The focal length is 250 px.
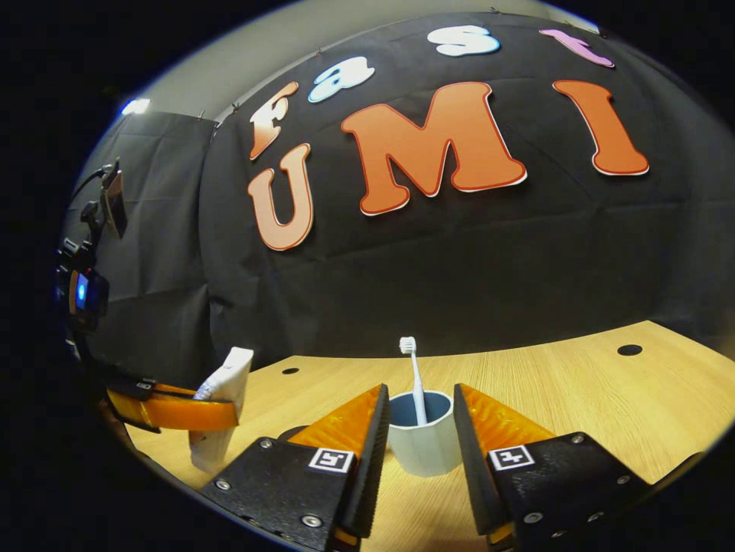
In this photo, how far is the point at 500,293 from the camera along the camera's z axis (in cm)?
43.7

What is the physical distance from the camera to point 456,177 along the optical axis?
0.411m

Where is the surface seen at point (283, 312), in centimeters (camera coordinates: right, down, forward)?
(-27.5, 12.8, 75.4)

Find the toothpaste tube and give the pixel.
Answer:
[232, 374]

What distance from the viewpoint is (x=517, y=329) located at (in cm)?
43.6

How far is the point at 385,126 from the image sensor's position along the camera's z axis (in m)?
0.444

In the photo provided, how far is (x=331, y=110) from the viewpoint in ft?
1.638

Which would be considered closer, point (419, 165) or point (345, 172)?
point (419, 165)

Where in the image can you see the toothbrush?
(414,375)

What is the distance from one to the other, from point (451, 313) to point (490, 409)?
42.0cm

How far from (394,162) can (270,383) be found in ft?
2.134

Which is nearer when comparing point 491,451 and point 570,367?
point 491,451

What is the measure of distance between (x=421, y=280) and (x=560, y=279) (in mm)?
294

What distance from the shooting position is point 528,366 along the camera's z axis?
0.353 m

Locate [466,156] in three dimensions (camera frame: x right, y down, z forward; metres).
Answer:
(0.176, -0.262, 0.390)

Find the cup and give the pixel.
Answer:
[425,448]

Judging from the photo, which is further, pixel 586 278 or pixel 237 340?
pixel 237 340

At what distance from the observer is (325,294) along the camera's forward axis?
64.5 cm

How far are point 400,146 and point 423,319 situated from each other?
430mm

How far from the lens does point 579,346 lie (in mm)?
334
